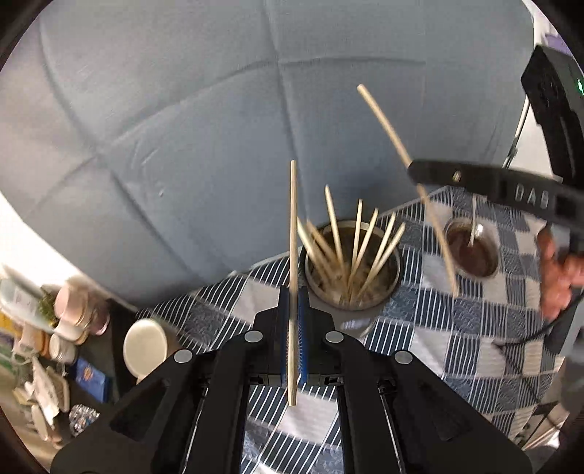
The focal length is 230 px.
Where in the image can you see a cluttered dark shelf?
[43,328]

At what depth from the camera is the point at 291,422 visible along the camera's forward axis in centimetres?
24.8

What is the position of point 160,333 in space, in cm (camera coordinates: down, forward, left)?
(14.8, 28.5, 20.4)

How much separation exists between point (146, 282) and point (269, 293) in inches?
8.56

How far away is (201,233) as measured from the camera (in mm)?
292

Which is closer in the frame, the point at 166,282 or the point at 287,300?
the point at 287,300

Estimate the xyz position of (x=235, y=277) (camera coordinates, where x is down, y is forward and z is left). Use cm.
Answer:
(7.0, 39.7, 10.1)

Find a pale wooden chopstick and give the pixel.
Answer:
(292, 226)

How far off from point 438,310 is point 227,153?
39.7 cm

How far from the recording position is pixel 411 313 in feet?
1.051

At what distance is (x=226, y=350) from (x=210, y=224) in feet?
0.787

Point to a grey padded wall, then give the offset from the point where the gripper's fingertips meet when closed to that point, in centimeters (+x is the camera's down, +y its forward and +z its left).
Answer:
(218, 109), offset (-15.7, 4.7, 6.7)

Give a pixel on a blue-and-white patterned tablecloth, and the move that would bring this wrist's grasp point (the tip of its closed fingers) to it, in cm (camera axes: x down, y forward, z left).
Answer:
[474,328], offset (12.4, 14.6, -32.8)

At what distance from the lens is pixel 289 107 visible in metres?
0.201

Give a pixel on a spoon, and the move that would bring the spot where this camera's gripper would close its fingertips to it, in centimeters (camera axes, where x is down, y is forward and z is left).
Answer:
(473,228), offset (-5.6, 22.0, -37.6)

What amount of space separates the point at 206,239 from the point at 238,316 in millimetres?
143

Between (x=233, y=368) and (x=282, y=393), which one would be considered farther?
(x=282, y=393)

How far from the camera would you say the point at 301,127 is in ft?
0.739

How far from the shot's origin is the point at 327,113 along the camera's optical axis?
0.726ft

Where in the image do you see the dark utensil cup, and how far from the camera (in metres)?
(352,269), 0.258 metres

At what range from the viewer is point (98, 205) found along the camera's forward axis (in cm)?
19.1

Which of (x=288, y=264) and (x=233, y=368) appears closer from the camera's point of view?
(x=233, y=368)

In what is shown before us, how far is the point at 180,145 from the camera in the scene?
0.190m
